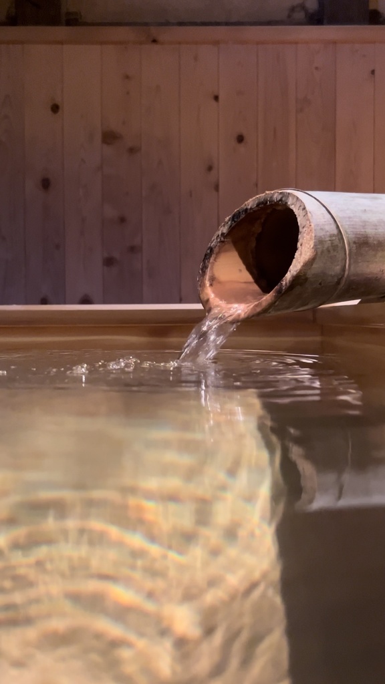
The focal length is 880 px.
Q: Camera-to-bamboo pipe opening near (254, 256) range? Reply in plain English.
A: From the lens, the bamboo pipe opening near (254, 256) is about 803 mm away.
